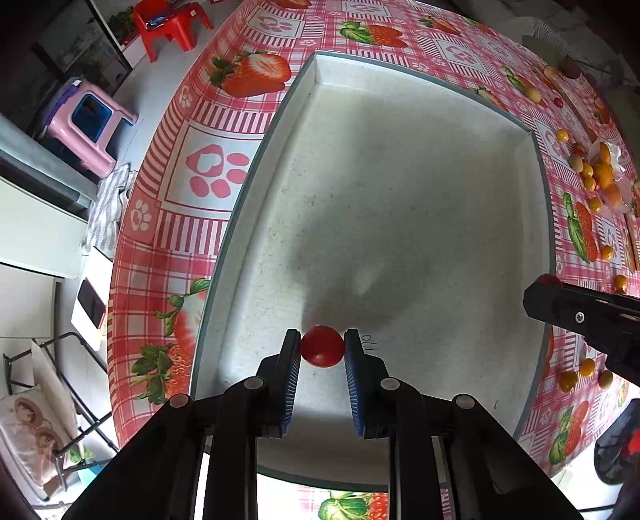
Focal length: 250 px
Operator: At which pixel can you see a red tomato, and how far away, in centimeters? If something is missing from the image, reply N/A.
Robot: x=322, y=347, 11.4 centimeters
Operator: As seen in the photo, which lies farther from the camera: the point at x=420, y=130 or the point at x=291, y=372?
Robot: the point at x=420, y=130
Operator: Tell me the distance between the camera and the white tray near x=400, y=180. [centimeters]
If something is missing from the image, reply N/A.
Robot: about 15.7 centimeters
